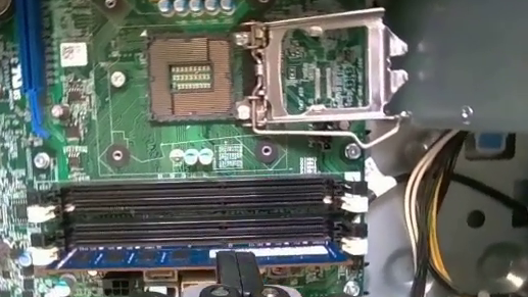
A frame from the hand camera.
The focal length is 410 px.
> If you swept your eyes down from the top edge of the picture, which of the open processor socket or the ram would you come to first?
The open processor socket
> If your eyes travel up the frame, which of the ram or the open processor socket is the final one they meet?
The open processor socket
